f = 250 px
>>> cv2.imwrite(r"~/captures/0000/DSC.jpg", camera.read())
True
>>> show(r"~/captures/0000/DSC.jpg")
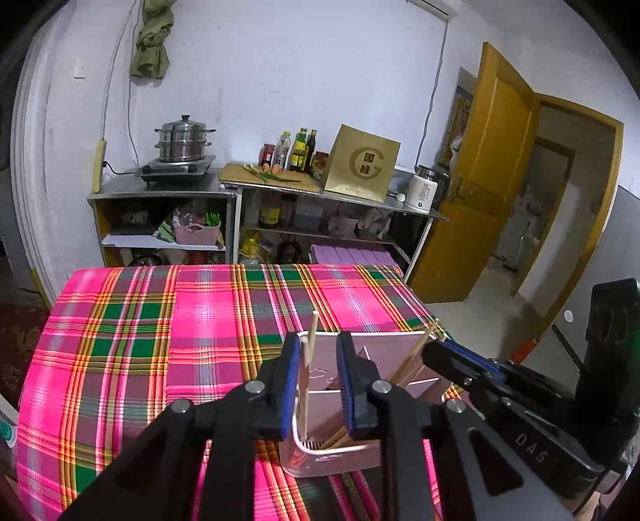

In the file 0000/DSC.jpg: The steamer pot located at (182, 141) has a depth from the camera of 33in.
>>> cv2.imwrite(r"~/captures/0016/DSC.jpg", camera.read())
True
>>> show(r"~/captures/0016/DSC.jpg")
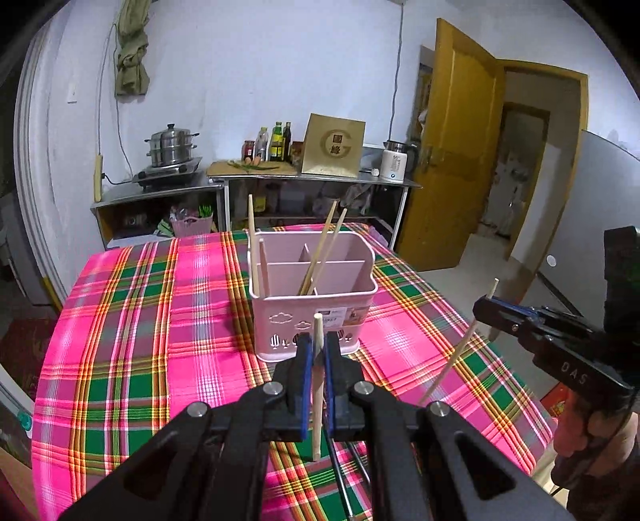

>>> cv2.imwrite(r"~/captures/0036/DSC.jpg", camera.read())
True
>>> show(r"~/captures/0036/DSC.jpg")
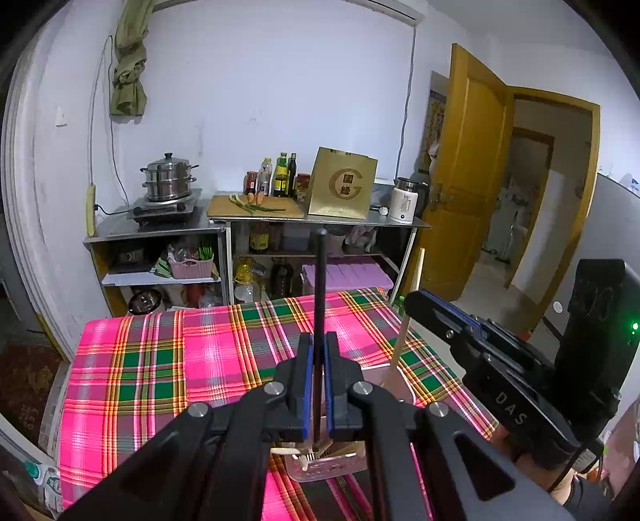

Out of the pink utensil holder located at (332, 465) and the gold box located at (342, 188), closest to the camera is the pink utensil holder.
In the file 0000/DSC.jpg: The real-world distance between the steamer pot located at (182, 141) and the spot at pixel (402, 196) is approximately 45in.
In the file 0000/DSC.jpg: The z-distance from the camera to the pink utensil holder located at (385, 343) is 9in.
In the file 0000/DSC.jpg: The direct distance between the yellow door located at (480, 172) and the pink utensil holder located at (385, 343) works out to 60in.
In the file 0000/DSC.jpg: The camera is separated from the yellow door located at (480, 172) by 47in.
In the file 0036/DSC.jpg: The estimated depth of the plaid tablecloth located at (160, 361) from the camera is 15in.
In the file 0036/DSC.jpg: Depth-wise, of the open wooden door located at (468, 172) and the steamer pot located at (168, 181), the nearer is the steamer pot.
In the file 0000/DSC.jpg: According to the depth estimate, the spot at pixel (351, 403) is 3in from the camera.
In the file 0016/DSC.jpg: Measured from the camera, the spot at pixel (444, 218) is 65in away.
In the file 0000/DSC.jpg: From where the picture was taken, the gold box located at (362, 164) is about 39in away.
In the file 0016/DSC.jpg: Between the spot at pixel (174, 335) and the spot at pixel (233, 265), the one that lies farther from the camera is the spot at pixel (233, 265).
